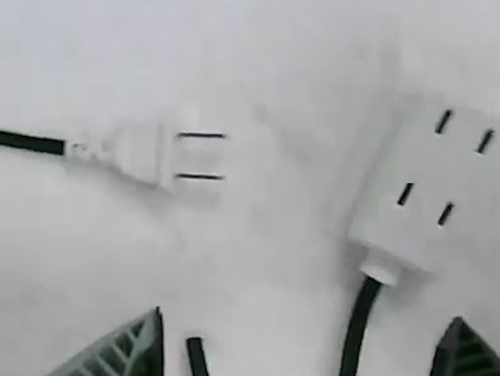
Considering only width, is the plug seen at <449, 167> too wide to pass between fingers opened to 2 inches?
No

In the frame, is the metal prong seen at <182, 175> to the right or to the left of the plug seen at <449, 167>?
Left

